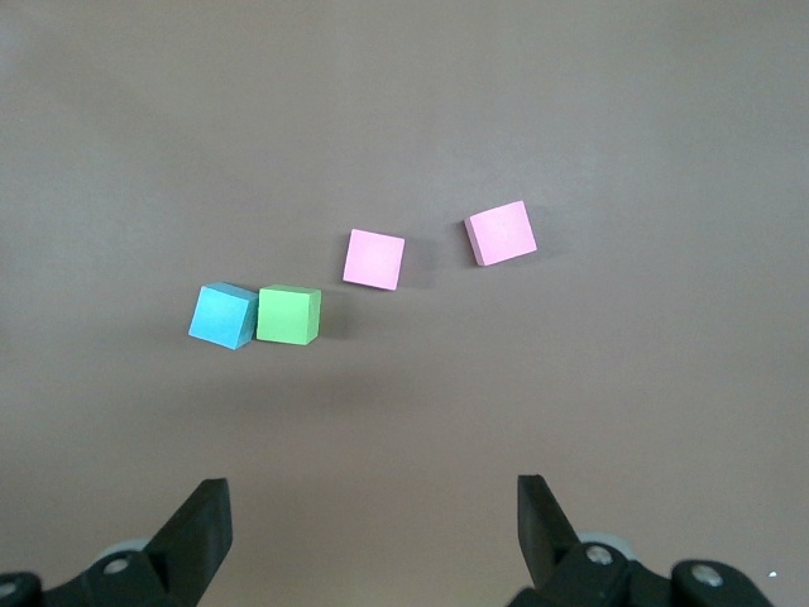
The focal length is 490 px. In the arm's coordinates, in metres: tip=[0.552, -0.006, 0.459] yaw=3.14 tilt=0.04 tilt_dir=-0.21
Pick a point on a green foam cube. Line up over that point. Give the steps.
Green foam cube: at (287, 309)
Going straight down, the gripper lands at: (410, 313)
Gap right in the image: about -0.139 m
Gap up in the image: about 0.015 m
Image right, in the arm's axes = (cos(yaw), sin(yaw)) = (cos(3.14), sin(3.14)) = (-1.000, 0.002)
Image up, in the arm's axes = (-sin(yaw), cos(yaw)) = (-0.002, -1.000)
Move = gap right * image right + gap up * image up = -0.139 * (-1.000, 0.002) + 0.015 * (-0.002, -1.000) = (0.139, -0.015) m
New position = tip + move = (0.552, -0.006) + (0.139, -0.015) = (0.691, -0.021) m
Distance to move = sqrt(0.139^2 + (-0.015)^2) = 0.140 m
Already lined up (within 0.02 m)? 0.140 >= 0.02, so no
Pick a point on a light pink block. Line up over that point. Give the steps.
Light pink block: at (501, 234)
Going straight down, the gripper lands at: (410, 313)
Gap right in the image: about 0.106 m
Gap up in the image: about 0.096 m
Image right, in the arm's axes = (cos(yaw), sin(yaw)) = (cos(3.14), sin(3.14)) = (-1.000, 0.002)
Image up, in the arm's axes = (-sin(yaw), cos(yaw)) = (-0.002, -1.000)
Move = gap right * image right + gap up * image up = 0.106 * (-1.000, 0.002) + 0.096 * (-0.002, -1.000) = (-0.106, -0.096) m
New position = tip + move = (0.552, -0.006) + (-0.106, -0.096) = (0.446, -0.102) m
Distance to move = sqrt((-0.106)^2 + (-0.096)^2) = 0.143 m
Already lined up (within 0.02 m)? 0.143 >= 0.02, so no
